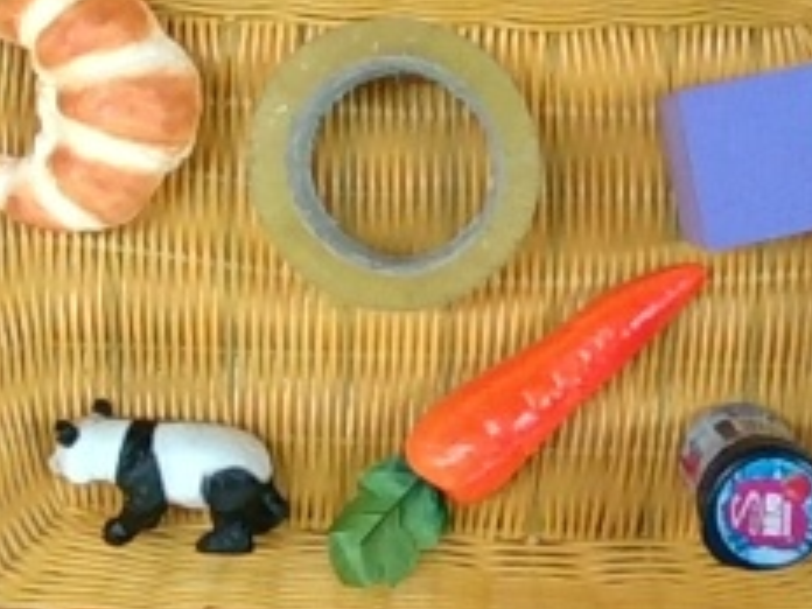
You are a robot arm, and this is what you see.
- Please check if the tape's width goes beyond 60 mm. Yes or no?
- yes
